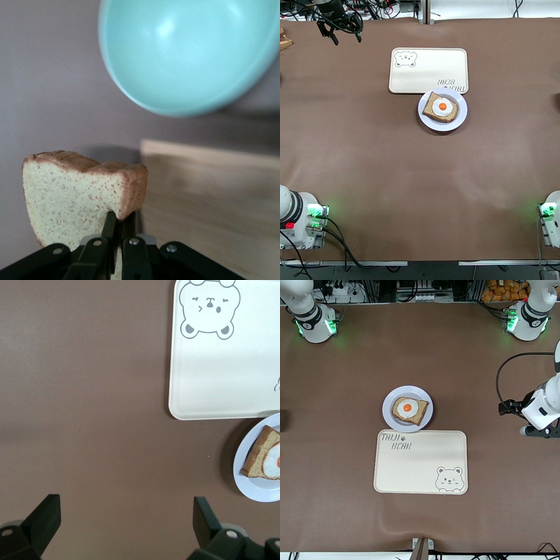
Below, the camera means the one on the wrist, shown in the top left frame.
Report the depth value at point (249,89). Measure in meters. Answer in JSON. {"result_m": 0.187}
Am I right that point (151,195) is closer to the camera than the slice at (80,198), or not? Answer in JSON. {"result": false}
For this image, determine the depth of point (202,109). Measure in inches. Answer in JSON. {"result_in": 6.4}
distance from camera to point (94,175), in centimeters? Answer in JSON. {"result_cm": 15.0}
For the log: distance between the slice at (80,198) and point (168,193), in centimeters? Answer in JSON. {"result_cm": 10.3}
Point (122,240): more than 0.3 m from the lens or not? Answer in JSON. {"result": false}
